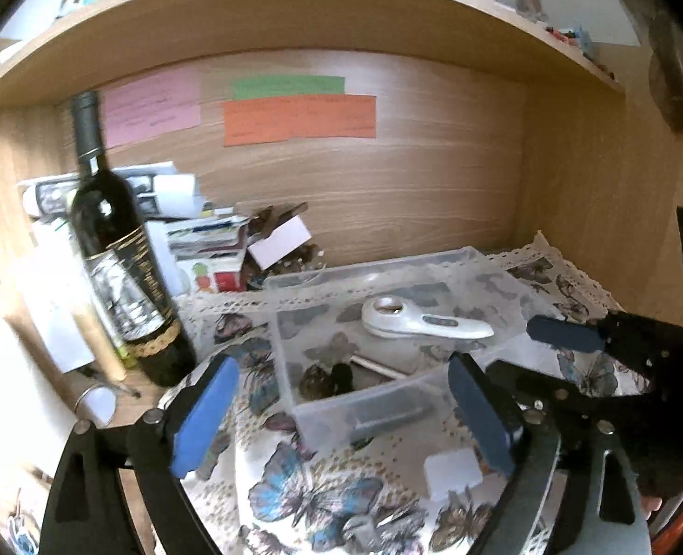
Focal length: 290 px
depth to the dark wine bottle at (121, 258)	17 cm
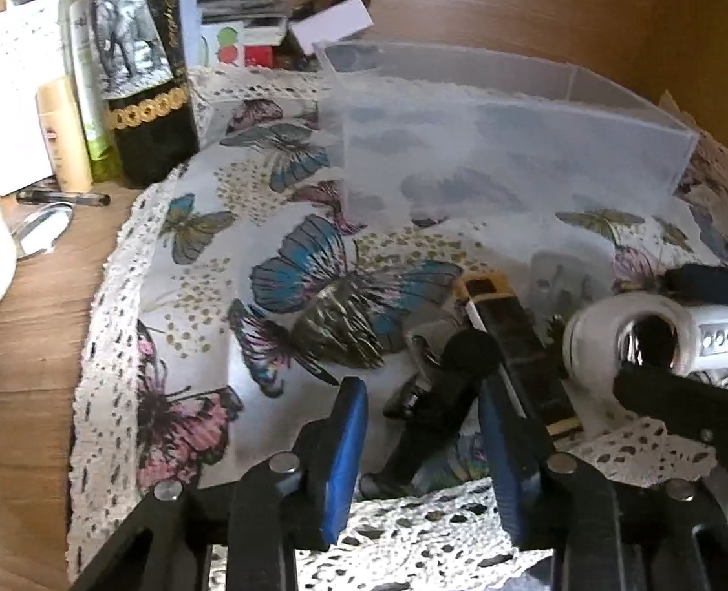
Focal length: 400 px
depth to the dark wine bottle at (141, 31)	18 cm
